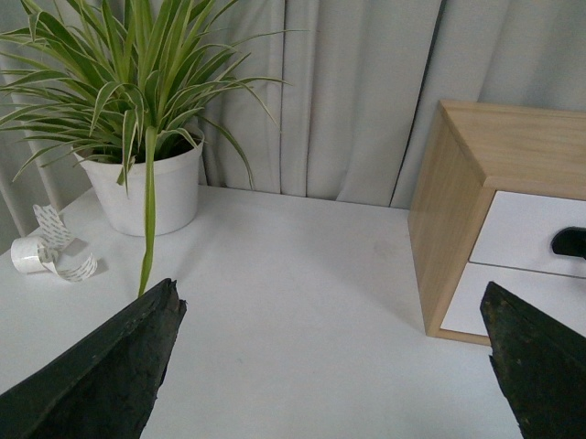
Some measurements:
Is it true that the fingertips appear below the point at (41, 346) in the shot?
No.
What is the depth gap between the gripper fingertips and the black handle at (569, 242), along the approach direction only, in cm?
19.4 cm.
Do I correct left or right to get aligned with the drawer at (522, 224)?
Right.
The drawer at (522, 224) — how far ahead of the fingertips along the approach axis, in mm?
204 mm.
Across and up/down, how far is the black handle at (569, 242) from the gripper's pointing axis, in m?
0.238 m to the right / 0.110 m down.
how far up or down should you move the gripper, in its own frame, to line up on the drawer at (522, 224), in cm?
9.6 cm down.
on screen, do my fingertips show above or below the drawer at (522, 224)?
Below.
